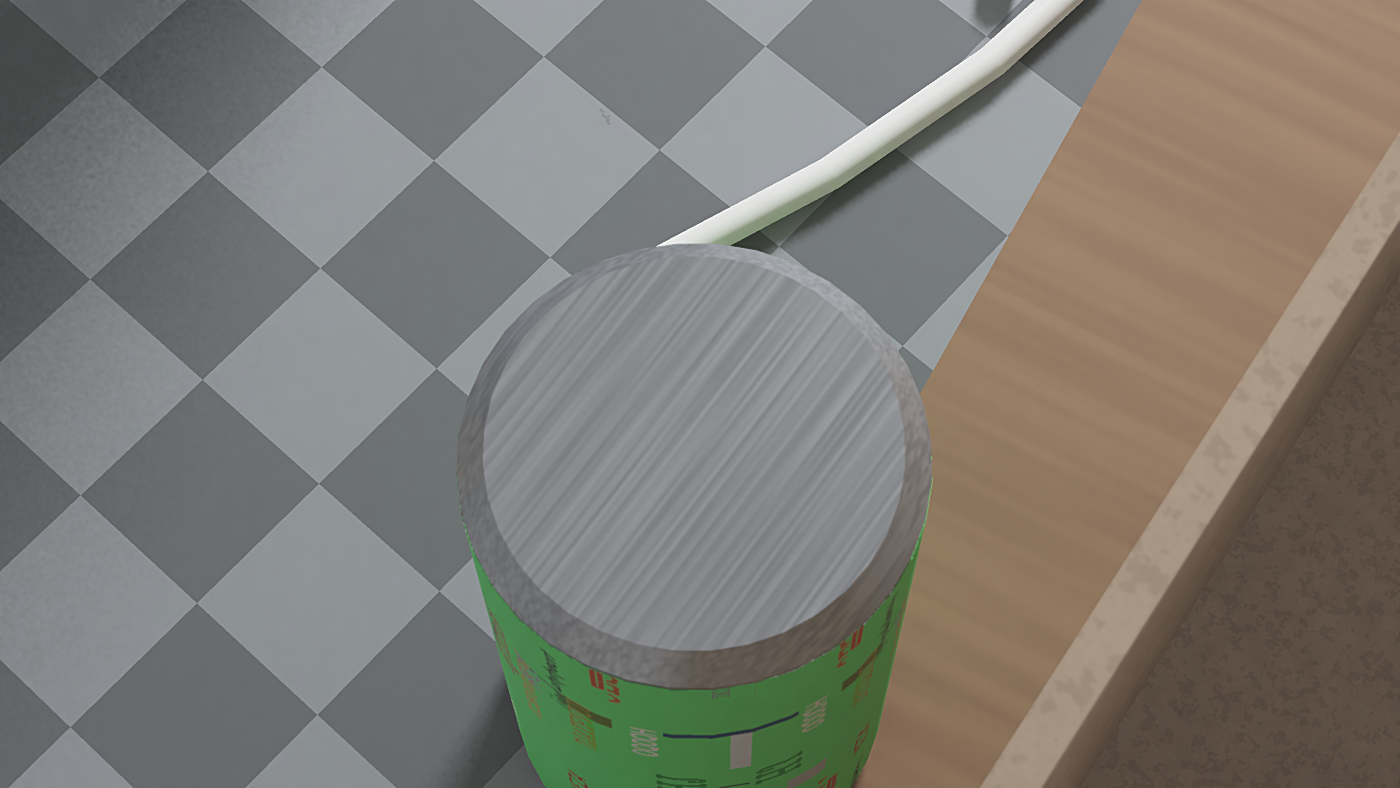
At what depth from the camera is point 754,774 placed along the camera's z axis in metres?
0.39

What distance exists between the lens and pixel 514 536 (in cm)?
34.6

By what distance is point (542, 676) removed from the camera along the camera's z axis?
1.204 ft

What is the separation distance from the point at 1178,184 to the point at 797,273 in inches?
6.39

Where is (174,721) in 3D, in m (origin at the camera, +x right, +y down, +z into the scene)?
(-0.095, 0.059, 0.463)

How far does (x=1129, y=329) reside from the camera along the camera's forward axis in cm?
49.1

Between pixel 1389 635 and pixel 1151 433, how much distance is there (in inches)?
2.24

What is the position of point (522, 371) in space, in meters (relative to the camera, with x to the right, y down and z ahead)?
(-0.025, -0.003, 0.356)

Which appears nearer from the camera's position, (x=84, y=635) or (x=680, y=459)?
(x=680, y=459)

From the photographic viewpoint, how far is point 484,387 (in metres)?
0.36

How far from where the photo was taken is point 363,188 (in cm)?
50.3

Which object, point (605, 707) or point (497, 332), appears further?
point (497, 332)

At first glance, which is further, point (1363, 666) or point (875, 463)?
point (1363, 666)

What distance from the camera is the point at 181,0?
1.705ft

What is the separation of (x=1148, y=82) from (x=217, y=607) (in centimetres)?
20.9

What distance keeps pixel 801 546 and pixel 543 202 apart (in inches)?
6.79

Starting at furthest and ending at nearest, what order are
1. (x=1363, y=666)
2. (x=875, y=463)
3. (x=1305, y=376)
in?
(x=1363, y=666) > (x=875, y=463) > (x=1305, y=376)

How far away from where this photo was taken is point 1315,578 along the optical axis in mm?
468

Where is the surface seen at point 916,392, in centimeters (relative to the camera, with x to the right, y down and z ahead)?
(3.0, 0.0, 35.8)

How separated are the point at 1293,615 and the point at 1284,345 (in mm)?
226

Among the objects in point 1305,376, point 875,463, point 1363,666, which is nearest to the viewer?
point 1305,376

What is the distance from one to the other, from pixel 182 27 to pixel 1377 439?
0.25 meters

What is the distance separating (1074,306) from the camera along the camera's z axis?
0.49 m
